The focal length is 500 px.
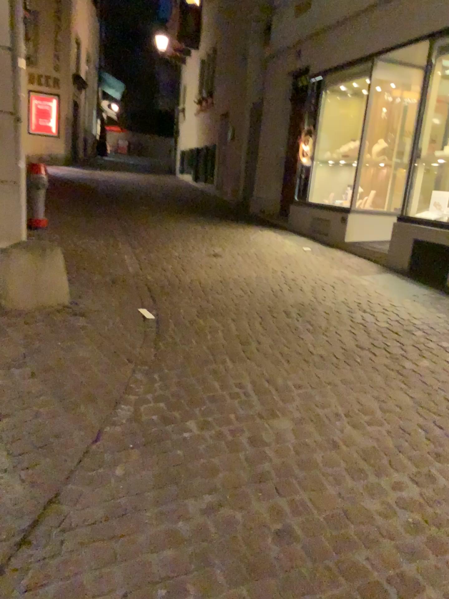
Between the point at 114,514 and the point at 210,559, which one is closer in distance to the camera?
the point at 210,559

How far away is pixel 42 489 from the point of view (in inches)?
77.0

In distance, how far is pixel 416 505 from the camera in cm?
185

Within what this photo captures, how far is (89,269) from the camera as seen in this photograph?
4.63 meters

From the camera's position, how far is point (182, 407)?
8.34 feet

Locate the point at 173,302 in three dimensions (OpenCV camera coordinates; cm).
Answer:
(-41, 7, 402)

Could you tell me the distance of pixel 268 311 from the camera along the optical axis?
3910mm

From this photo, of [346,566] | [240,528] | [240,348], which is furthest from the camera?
[240,348]

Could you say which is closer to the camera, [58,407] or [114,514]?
[114,514]

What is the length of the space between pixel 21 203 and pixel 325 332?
240cm

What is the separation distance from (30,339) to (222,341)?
3.99 ft

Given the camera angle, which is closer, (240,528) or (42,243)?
(240,528)

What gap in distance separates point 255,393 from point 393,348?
1.13 metres

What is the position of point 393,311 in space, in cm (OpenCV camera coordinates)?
(137, 15, 402)

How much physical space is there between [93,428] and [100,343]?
2.93ft

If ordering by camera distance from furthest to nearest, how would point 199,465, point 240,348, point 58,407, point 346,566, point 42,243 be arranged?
point 42,243
point 240,348
point 58,407
point 199,465
point 346,566

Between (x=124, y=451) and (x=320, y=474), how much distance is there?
85cm

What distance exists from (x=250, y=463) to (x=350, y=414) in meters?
0.65

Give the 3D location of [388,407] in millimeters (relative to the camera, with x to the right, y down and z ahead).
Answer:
(839, 582, 2537)

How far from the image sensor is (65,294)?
3.67m

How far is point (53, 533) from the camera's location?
1.75 metres

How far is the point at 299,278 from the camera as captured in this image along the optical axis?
16.0 ft

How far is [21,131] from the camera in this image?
3.53 metres
